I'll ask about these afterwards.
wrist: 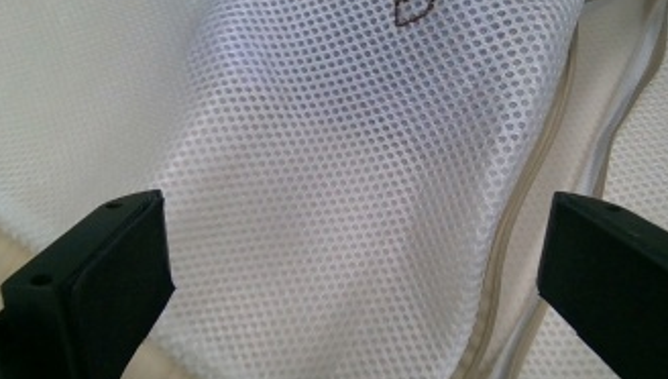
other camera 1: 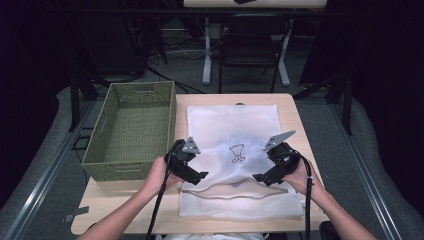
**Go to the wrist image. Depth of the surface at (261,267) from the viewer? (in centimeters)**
19

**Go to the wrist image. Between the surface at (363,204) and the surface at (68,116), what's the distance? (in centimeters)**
16

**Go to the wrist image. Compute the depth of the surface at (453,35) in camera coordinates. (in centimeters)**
18

